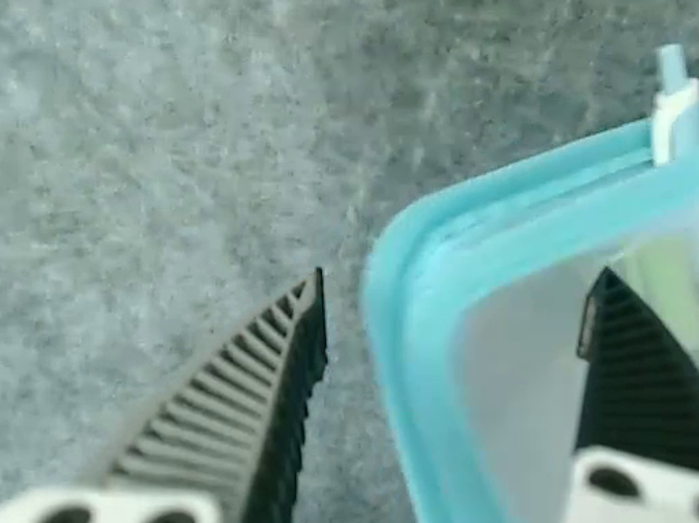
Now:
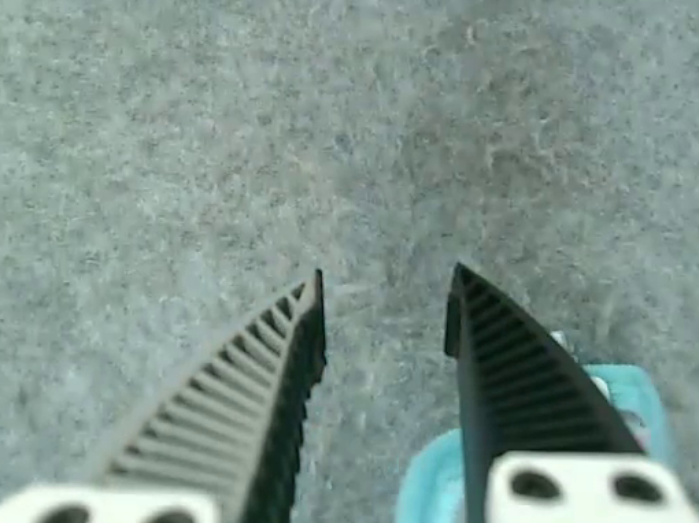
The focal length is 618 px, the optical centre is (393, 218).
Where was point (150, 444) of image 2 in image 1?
on the gripper
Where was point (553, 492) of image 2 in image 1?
on the gripper
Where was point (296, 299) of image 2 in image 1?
on the gripper
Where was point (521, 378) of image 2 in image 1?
on the gripper
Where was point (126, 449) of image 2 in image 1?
on the gripper
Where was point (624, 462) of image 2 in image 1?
on the gripper
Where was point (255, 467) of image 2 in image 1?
on the gripper
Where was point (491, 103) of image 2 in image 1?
out of view
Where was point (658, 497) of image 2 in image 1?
on the gripper
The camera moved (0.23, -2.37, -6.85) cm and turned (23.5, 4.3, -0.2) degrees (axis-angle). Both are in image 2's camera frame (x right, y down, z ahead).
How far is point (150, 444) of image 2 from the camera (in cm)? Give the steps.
Match in image 1: it moves with the camera, so can't triangulate
Estimated depth ≈ 8.5 cm
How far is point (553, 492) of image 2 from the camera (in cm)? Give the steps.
Match in image 1: it moves with the camera, so can't triangulate
Estimated depth ≈ 7.0 cm
